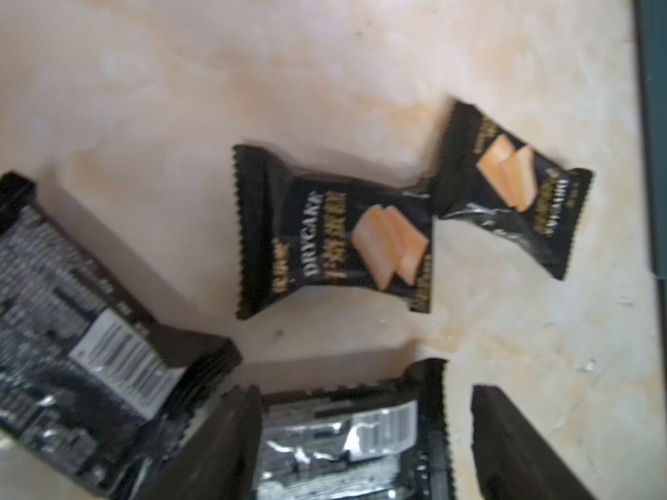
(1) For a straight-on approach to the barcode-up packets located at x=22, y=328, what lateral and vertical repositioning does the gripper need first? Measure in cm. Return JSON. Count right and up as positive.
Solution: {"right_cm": -8.6, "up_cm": 1.8}
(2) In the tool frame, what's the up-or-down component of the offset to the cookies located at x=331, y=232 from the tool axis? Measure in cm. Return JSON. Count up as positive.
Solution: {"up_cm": 1.9}
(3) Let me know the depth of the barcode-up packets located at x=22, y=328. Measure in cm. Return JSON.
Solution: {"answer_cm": 9.4}
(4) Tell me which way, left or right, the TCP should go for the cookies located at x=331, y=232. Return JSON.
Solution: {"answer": "left"}
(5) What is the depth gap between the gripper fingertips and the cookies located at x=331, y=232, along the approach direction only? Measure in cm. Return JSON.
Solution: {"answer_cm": 4.9}
